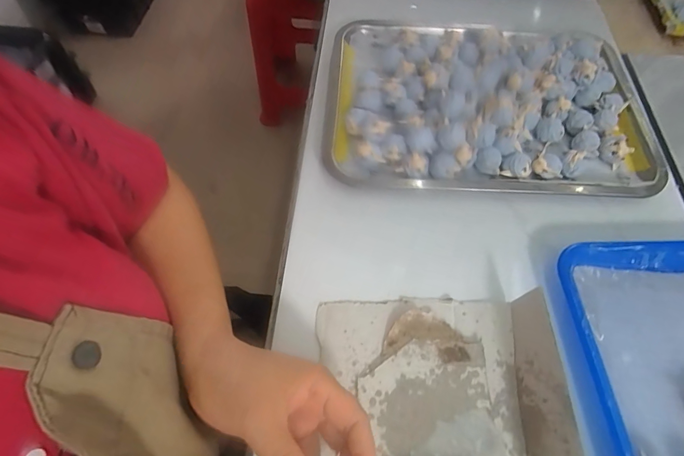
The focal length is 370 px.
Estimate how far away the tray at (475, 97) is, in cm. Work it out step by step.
Opposite edges: (324, 122), (655, 137)
Actual size ≈ 37.5 cm
Size in the image = sqrt((655 - 324)^2 + (137 - 122)^2) = 331 px
Distance from the camera = focal length * actual size / size in the image = 370 * 37.5 / 331 = 41.9 cm
